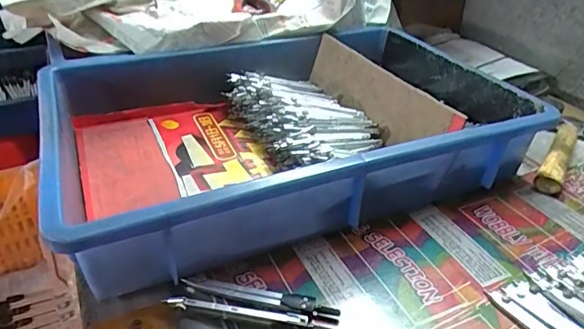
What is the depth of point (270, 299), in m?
0.327
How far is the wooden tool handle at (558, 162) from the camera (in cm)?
49.0
